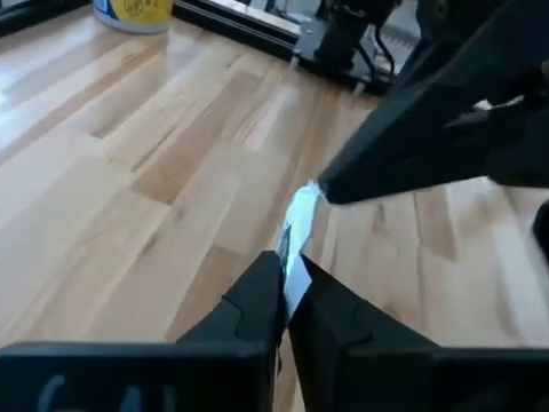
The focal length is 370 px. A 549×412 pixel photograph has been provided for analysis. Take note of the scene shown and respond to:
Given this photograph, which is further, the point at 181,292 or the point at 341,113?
the point at 341,113

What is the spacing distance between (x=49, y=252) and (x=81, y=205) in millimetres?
48

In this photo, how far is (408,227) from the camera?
382mm

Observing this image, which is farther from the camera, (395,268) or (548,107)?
(395,268)

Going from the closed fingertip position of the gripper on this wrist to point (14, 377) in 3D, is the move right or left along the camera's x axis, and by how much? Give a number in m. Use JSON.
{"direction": "left", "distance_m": 0.028}

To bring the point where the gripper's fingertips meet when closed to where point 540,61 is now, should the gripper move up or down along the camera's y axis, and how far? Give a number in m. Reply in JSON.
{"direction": "up", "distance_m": 0.055}

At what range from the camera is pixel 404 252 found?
35.3 cm

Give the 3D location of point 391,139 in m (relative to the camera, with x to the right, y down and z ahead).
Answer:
(0.030, -0.017, 0.097)

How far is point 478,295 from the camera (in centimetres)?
34.2

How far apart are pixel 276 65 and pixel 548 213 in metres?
0.482

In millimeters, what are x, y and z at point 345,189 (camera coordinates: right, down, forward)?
(19, -4, 99)

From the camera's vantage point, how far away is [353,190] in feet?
0.326

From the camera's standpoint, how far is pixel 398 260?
34.3 cm

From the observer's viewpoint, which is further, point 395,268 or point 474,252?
point 474,252

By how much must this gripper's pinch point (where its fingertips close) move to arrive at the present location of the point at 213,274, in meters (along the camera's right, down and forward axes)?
(-0.049, 0.030, 0.162)

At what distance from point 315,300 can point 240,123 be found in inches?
14.52

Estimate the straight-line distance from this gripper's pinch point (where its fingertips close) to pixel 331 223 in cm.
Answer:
24.6

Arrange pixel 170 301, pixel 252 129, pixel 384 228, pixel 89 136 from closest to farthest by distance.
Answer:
pixel 170 301 → pixel 89 136 → pixel 384 228 → pixel 252 129

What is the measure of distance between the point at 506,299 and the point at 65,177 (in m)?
0.402

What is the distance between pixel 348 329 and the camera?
0.064 meters

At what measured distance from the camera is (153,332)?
0.228 meters

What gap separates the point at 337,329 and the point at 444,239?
1.175 feet

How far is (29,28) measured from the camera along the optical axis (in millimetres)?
432

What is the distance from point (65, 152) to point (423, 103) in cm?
30.8

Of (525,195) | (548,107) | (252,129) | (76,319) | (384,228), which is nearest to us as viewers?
(548,107)

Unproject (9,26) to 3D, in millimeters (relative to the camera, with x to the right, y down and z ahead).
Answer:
(-308, -208, 411)

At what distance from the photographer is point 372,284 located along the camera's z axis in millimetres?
313
